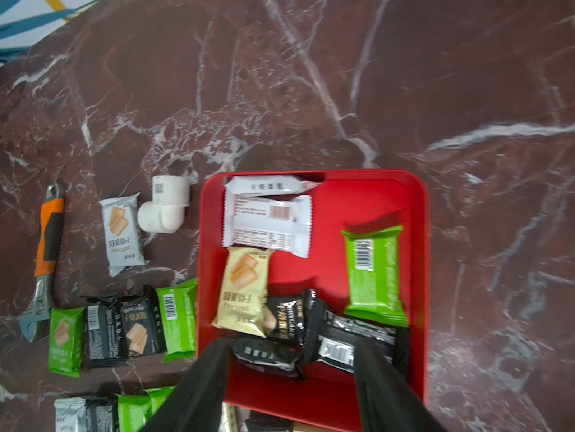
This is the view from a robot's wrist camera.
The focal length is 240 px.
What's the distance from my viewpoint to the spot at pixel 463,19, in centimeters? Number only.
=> 21.9
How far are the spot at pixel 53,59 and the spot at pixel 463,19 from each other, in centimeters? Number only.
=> 52.4
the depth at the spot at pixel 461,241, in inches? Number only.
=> 8.5
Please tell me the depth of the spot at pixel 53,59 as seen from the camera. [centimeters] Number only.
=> 35.2
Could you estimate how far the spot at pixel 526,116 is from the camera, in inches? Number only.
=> 8.1
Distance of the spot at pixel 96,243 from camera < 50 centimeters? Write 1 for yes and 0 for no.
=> 1
